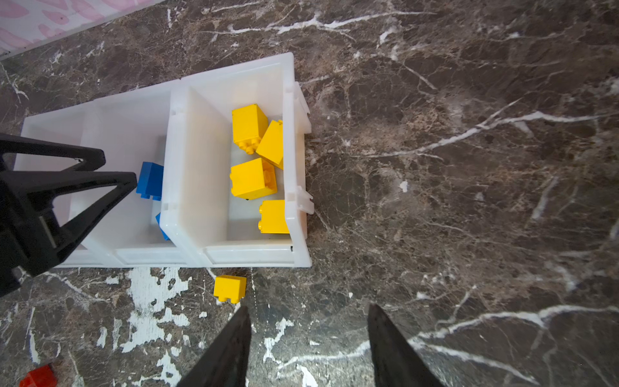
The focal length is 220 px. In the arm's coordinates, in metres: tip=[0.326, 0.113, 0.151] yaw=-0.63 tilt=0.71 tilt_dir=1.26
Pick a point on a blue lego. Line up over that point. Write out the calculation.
Blue lego: pixel (151, 173)
Where the gripper would land: (341, 273)
Error right in the picture ≈ -0.226 m
Error up in the picture ≈ 0.108 m
Picture right, in the arm's axes = (cos(yaw), sin(yaw)) = (cos(-0.63), sin(-0.63)) = (0.808, -0.589)
Picture up, in the arm's axes = (-sin(yaw), cos(yaw)) = (0.589, 0.808)
Move = error right * picture right + error up * picture up = -0.226 * (0.808, -0.589) + 0.108 * (0.589, 0.808) = (-0.119, 0.220) m
Goal = tip + move = (0.326, 0.113) + (-0.119, 0.220) = (0.207, 0.333) m
Distance to move = sqrt((-0.119)^2 + 0.220^2) = 0.250 m
Lined up before the move (within 0.02 m)? 0.250 >= 0.02, so no
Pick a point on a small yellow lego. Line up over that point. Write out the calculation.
Small yellow lego: pixel (229, 284)
Where the gripper would land: (341, 273)
Error right in the picture ≈ -0.122 m
Error up in the picture ≈ -0.013 m
Picture right, in the arm's axes = (cos(yaw), sin(yaw)) = (cos(-0.63), sin(-0.63)) = (0.808, -0.589)
Picture up, in the arm's axes = (-sin(yaw), cos(yaw)) = (0.589, 0.808)
Move = error right * picture right + error up * picture up = -0.122 * (0.808, -0.589) + (-0.013) * (0.589, 0.808) = (-0.106, 0.061) m
Goal = tip + move = (0.326, 0.113) + (-0.106, 0.061) = (0.220, 0.174) m
Distance to move = sqrt((-0.106)^2 + 0.061^2) = 0.122 m
Lined up before the move (within 0.02 m)? 0.122 >= 0.02, so no
